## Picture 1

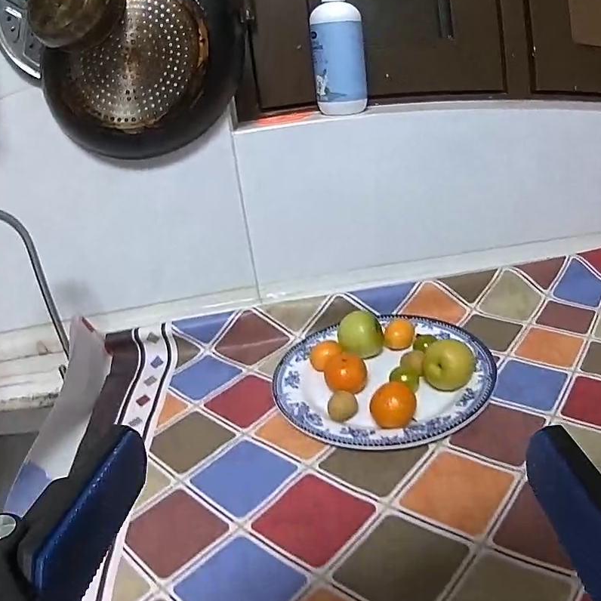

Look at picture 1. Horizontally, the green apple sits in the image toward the right.
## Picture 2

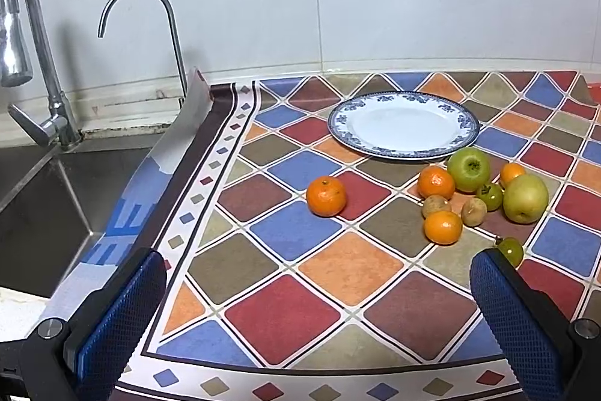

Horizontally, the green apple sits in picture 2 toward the right.
